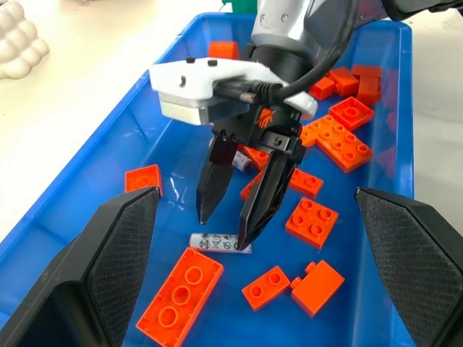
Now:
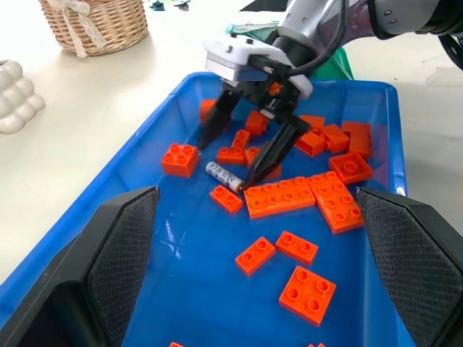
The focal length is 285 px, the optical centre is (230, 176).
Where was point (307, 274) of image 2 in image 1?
[312, 204]
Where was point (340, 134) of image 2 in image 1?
[349, 76]
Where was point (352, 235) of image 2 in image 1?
[356, 171]
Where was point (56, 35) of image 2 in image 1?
out of view
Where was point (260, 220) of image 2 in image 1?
hidden
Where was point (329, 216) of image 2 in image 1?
[335, 153]
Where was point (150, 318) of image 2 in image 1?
[166, 242]
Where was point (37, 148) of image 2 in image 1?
[47, 93]
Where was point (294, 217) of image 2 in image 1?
hidden
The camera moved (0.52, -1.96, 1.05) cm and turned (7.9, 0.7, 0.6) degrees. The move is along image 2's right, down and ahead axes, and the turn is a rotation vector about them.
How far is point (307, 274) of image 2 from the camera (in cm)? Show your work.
Match in image 1: (312, 204)
Lens distortion: small
With the camera's turn undone = (312, 204) rotated by (-7.9, -0.7, -0.6) degrees = (311, 243)
Shift in y = 243 - 274 = -31 px
Pixels from centre = 243 - 176 = 67 px
Depth = (focal length * move down - pixels from centre * move ahead) / shift = (285 * (-1.96) - 67 * 1.05) / (-31) = (-558.6 - 70.35) / (-31) = -628.95 / (-31) = 20.3 cm
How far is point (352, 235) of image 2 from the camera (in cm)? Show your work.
Match in image 1: (356, 171)
Lens distortion: small
With the camera's turn undone = (356, 171) rotated by (-7.9, -0.7, -0.6) degrees = (353, 209)
Shift in y = 209 - 235 = -26 px
Pixels from centre = 209 - 176 = 33 px
Depth = (focal length * move down - pixels from centre * move ahead) / shift = (285 * (-1.96) - 33 * 1.05) / (-26) = (-558.6 - 34.65) / (-26) = -593.25 / (-26) = 22.8 cm
